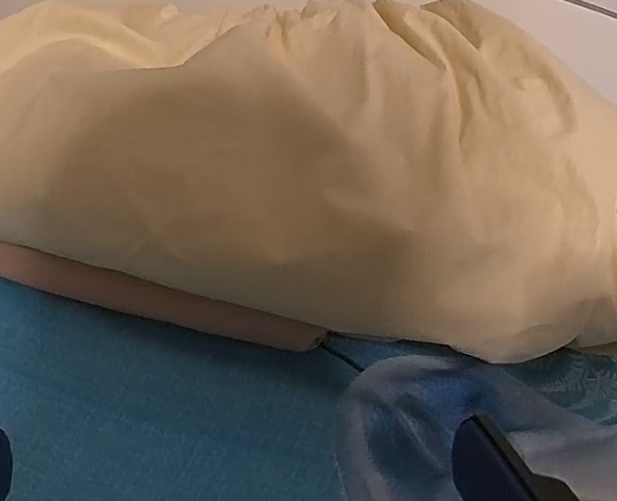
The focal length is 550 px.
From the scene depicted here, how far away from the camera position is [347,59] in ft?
0.835

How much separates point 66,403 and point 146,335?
0.051 metres

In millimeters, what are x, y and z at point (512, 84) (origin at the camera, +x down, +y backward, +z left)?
(-75, -229, -95)

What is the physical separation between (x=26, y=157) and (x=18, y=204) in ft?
0.078

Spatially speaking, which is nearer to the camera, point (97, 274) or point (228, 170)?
point (228, 170)

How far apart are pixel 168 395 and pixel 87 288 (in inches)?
2.71

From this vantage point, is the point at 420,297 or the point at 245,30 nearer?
the point at 420,297

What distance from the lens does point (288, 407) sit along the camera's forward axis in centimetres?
22.5

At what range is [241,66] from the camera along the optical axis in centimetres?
23.6

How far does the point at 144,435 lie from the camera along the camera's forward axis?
0.682 feet

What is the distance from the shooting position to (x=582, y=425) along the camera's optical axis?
0.735 ft

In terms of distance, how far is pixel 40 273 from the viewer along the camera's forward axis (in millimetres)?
255

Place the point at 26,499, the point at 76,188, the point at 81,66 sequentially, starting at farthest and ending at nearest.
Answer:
the point at 81,66 > the point at 76,188 > the point at 26,499

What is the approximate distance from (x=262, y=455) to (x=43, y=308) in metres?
0.138

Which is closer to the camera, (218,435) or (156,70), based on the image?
(218,435)

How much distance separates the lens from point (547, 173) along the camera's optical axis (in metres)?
0.206

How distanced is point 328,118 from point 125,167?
0.087 metres

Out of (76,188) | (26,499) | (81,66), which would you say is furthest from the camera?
(81,66)

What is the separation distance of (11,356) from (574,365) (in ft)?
0.917

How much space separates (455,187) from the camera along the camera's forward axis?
0.204 m

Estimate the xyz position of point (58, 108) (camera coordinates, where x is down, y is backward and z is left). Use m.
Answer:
(-0.070, -0.237, 0.118)

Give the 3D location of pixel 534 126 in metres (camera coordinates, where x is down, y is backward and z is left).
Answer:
(-0.053, -0.214, -0.097)

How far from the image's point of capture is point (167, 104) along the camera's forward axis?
226 mm
